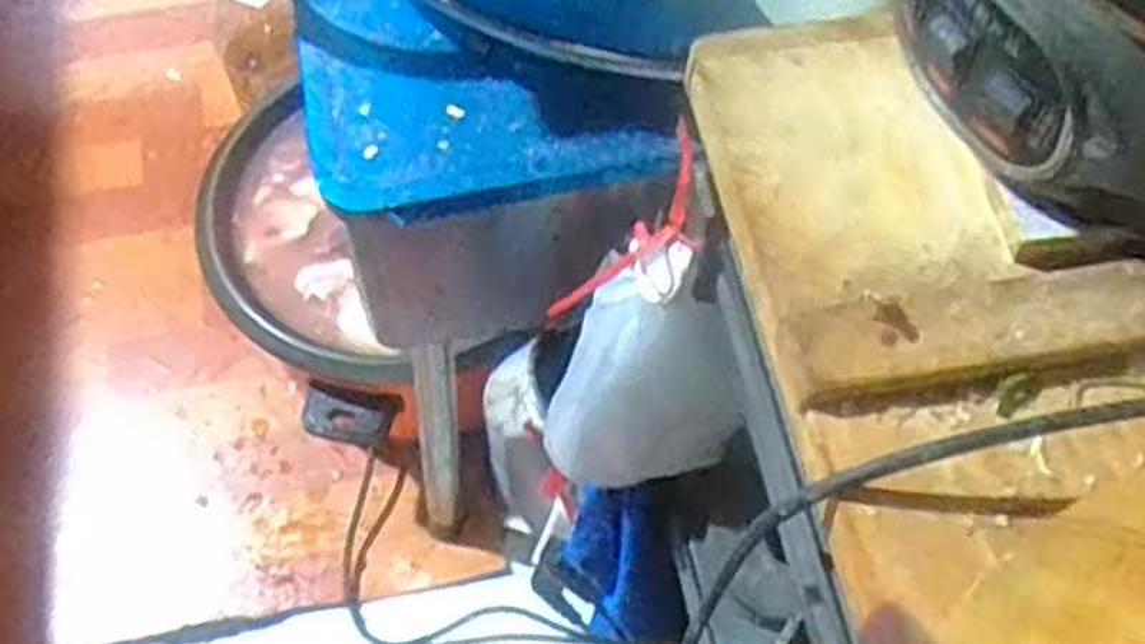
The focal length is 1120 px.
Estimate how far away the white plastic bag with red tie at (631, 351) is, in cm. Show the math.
Edges: (674, 243), (674, 475)
Real size ≈ 13.3 cm
Apparent size = 475 − 243 = 232 px
Distance = focal length × real size ÷ apparent size = 1120 × 13.3 ÷ 232 = 64.2 cm
